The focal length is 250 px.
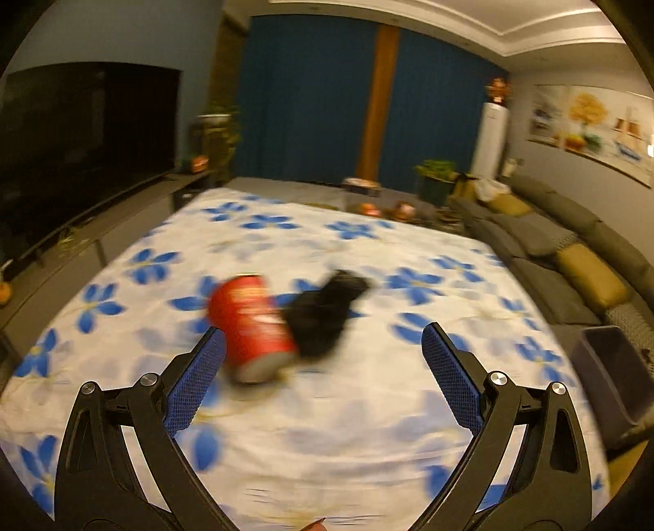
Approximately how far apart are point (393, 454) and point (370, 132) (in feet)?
10.63

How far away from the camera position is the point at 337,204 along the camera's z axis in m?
2.65

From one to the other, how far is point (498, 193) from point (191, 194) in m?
2.86

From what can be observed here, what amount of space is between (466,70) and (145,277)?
12.576 ft

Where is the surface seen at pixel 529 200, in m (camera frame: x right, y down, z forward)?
(2.106, -0.620, 1.868)

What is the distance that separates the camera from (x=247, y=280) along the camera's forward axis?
0.731ft

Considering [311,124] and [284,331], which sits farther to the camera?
[311,124]

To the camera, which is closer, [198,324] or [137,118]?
[198,324]

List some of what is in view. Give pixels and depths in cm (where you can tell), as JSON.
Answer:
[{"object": "red drink can", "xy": [251, 327], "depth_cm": 19.0}, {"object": "bin", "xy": [613, 380]}, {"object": "large dark television", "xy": [82, 143]}]

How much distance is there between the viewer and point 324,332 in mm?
226

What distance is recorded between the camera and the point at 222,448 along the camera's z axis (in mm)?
142

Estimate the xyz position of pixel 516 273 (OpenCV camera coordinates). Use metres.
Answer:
(1.183, 0.080, 1.207)

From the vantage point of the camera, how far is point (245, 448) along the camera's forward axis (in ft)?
0.48

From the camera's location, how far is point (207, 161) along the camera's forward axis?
6.185ft

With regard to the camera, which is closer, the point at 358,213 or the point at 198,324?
the point at 198,324

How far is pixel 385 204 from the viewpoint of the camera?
1.50m

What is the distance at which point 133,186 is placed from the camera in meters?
1.20

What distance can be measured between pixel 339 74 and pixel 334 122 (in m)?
0.67
